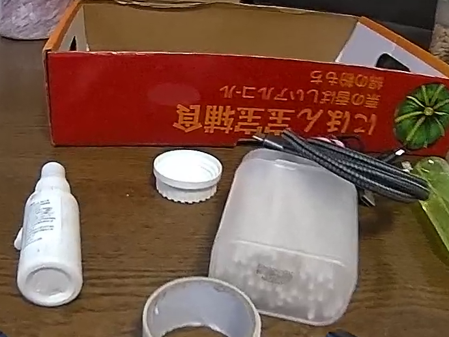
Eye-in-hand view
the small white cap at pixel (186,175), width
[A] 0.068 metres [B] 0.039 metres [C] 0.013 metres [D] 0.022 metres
[B] 0.039 metres
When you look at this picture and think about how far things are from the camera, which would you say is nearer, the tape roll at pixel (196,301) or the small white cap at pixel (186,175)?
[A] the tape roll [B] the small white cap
[A] the tape roll
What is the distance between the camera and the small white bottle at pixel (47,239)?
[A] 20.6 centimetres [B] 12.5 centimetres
[A] 20.6 centimetres
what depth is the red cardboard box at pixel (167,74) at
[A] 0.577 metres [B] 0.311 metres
[B] 0.311 metres
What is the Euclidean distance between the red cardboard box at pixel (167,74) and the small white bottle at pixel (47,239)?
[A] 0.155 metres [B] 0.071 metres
[A] 0.155 metres
